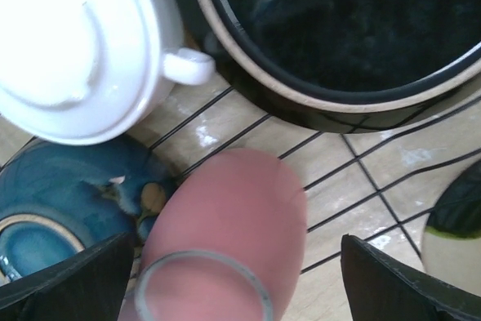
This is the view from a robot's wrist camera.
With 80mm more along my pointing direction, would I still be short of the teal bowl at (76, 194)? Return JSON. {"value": false}
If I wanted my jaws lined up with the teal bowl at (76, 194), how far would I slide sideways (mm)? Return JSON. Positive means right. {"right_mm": -86}
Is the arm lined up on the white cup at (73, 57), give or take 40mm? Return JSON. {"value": false}
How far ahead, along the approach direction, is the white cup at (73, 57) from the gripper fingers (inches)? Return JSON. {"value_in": 2.6}
